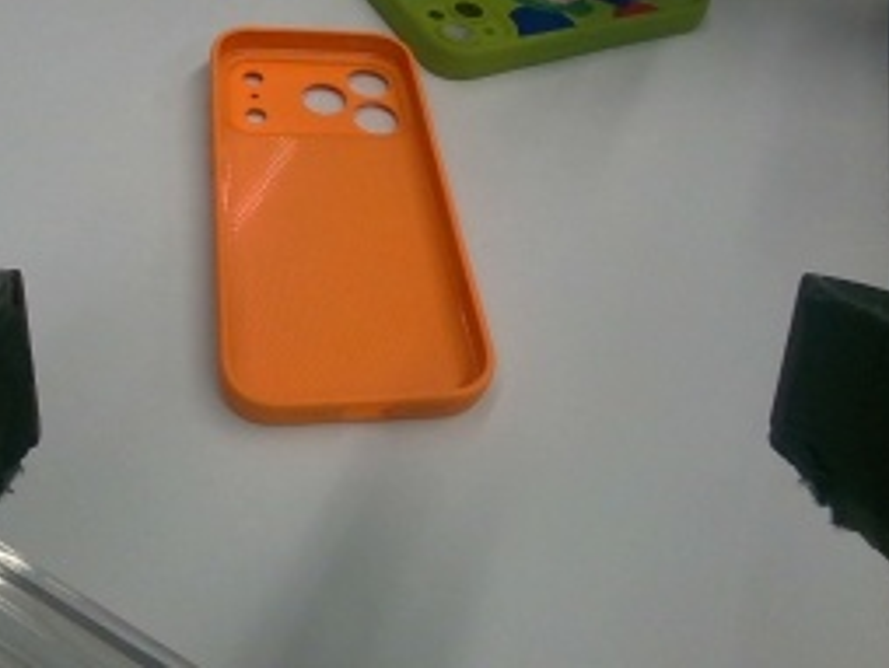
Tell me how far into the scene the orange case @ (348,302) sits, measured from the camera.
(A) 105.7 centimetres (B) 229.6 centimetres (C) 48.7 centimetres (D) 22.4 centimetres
D

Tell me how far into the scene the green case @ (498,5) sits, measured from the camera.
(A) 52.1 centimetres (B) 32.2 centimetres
B

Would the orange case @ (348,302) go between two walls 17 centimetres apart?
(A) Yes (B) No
A

